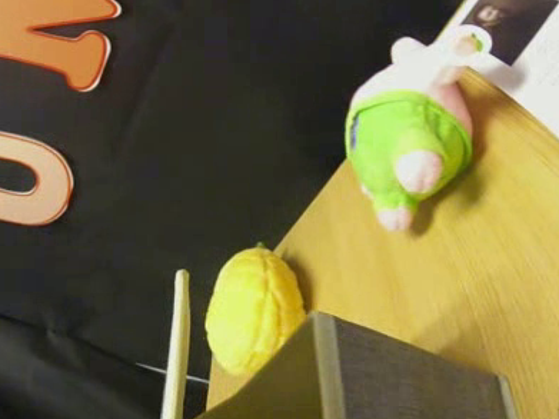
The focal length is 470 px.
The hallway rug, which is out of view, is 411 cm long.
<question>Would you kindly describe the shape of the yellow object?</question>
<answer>It is a rounded oval, a little like a lemon.</answer>
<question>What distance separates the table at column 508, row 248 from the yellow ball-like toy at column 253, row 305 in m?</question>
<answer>The yellow ball-like toy at column 253, row 305 lies at a distance from the table at column 508, row 248 of about 0.311 m.</answer>
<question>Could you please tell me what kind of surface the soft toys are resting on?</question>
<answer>A light wooden tabletop</answer>
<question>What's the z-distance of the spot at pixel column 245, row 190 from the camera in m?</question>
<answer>The camera is separated from the spot at pixel column 245, row 190 by 0.788 m.</answer>
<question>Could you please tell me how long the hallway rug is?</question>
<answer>The hallway rug is 411 cm long.</answer>
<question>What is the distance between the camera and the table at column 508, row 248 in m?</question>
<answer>The table at column 508, row 248 lies at roughly 0.348 m from the camera.</answer>
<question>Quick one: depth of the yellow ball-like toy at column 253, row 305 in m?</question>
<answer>Seen from the camera, the yellow ball-like toy at column 253, row 305 lies at a depth of 0.545 m.</answer>
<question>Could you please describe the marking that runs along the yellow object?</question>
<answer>Lengthwise seam-like grooves</answer>
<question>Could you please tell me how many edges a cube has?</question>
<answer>Twelve edges</answer>
